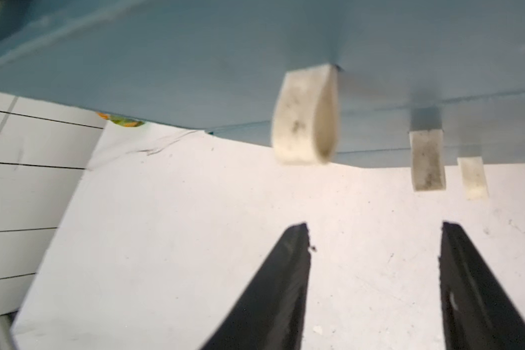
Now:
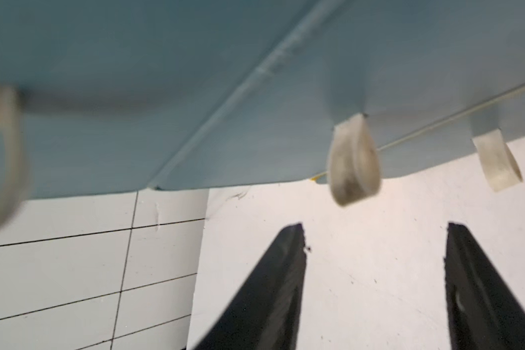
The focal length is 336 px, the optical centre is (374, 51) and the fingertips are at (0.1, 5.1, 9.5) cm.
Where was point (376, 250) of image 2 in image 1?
[322, 224]
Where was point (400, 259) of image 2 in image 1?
[347, 233]
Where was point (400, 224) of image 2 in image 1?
[353, 204]
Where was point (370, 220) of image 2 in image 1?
[321, 197]
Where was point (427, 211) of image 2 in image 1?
[382, 197]
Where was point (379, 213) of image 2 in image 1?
[332, 192]
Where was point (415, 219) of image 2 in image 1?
[369, 202]
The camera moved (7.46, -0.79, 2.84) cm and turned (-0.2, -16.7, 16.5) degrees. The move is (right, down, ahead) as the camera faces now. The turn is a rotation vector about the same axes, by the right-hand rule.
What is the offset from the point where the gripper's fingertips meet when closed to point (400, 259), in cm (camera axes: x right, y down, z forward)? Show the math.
Match in image 1: (347, 233)
Lens distortion: small
With the camera's turn undone = (347, 233) rotated by (0.2, 16.7, -16.5) degrees = (500, 225)
Shift in x = 500 - 400 = 100 px
Pixels from centre = 500 - 374 = 126 px
Depth = (focal length × move right - pixels from centre × move ahead) / shift = (336 × 7.46 - 126 × 2.84) / 100 = (2506.56 - 357.84) / 100 = 2148.72 / 100 = 21.5 cm
Right of the camera ≈ 1.7 cm
Down from the camera ≈ 12.4 cm
Offset = (right, down, depth) - fingertips = (1.7, 12.4, 21.5) - (0.1, 5.1, 9.5) = (1.6, 7.3, 12.0) cm
If I closed now, would that point be between the fingertips? no
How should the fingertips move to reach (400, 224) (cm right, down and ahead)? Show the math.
Match in image 1: (353, 204)
Lens distortion: small
With the camera's turn undone = (353, 204) rotated by (0.2, 16.7, -16.5) degrees = (498, 195)
Shift in x = 498 - 400 = 98 px
Pixels from centre = 498 - 374 = 124 px
Depth = (focal length × move right - pixels from centre × move ahead) / shift = (336 × 7.46 - 124 × 2.84) / 98 = (2506.56 - 352.16) / 98 = 2154.4 / 98 = 22.0 cm
Right of the camera ≈ 1.8 cm
Down from the camera ≈ 10.6 cm
Offset = (right, down, depth) - fingertips = (1.8, 10.6, 22.0) - (0.1, 5.1, 9.5) = (1.7, 5.5, 12.5) cm
If I closed now, would that point be between the fingertips? no
